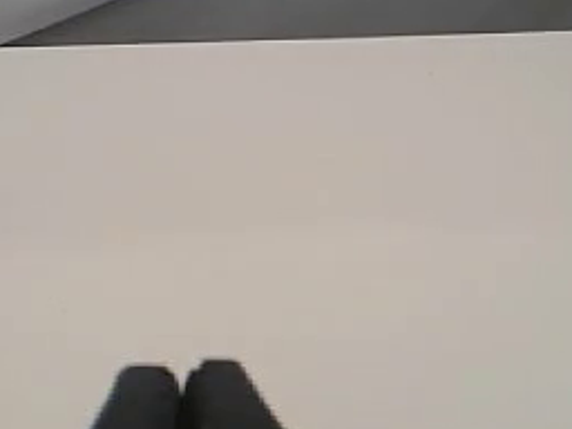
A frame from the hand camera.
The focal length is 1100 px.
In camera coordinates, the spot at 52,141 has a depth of 0.570 m.
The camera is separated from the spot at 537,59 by 0.687 m.
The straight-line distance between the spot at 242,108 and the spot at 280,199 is 0.099 m.
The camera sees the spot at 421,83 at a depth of 0.652 m.
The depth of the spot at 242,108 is 0.613 m.
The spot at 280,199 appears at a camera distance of 0.532 m.
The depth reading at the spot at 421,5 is 1.010 m.
